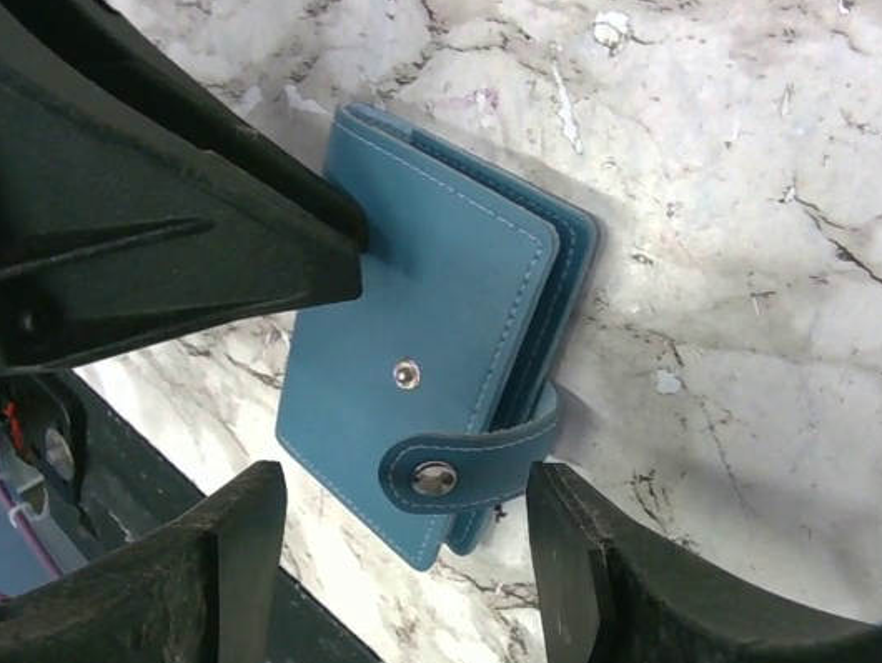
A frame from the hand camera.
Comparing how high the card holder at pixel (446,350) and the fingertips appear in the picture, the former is higher.
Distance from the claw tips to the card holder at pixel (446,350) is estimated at 0.037 m.
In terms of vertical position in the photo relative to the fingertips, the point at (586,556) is further down.
